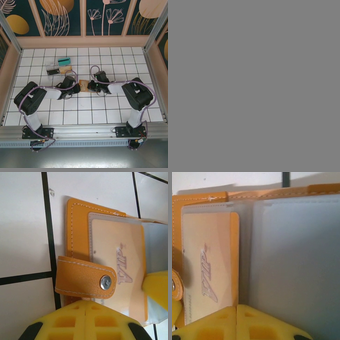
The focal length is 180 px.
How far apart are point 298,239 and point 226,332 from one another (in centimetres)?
4.3

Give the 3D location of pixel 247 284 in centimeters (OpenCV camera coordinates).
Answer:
(-0.4, 1.4, 9.1)

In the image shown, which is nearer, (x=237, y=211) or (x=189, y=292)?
(x=237, y=211)

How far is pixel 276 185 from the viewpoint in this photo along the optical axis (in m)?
0.085

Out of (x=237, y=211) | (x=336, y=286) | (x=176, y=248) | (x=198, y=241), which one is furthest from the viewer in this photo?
(x=176, y=248)

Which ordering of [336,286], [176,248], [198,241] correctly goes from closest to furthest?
[336,286] < [198,241] < [176,248]

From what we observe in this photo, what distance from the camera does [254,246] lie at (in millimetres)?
85

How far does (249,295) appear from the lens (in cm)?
9.0

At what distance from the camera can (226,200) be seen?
0.329 ft

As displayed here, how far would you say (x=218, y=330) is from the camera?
69mm

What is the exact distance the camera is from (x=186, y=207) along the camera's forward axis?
113mm

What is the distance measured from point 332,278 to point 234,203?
0.180 feet

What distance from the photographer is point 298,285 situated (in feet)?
0.242

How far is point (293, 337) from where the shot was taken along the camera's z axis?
0.064 metres

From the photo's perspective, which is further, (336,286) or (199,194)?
(199,194)

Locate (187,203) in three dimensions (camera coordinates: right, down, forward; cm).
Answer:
(-4.6, -3.6, 11.8)

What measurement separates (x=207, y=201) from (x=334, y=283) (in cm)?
8.0

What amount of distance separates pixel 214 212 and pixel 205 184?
0.094 ft

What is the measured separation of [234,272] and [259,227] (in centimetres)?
2.5

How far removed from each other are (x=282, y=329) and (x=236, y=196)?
69 mm

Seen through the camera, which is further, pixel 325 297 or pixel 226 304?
pixel 226 304

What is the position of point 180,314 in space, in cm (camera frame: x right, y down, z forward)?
(-5.9, 4.6, 13.8)

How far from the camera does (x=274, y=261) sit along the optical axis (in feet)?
0.259
